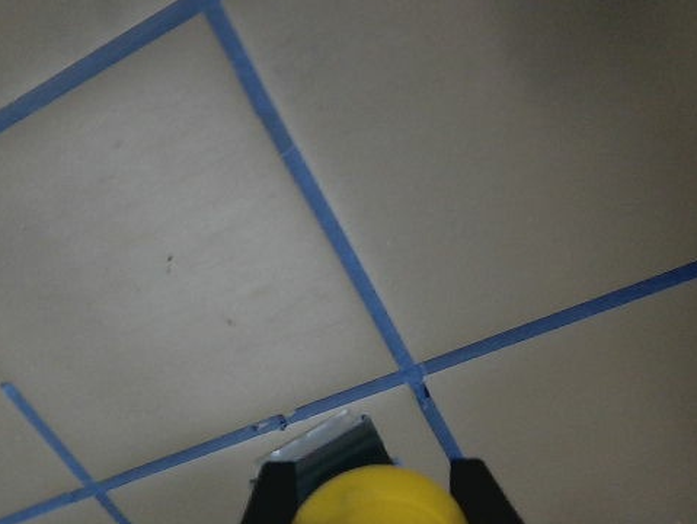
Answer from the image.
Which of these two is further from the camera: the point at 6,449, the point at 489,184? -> point at 6,449
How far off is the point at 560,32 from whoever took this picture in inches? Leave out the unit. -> 12.5
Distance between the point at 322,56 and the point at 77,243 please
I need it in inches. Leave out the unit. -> 7.1
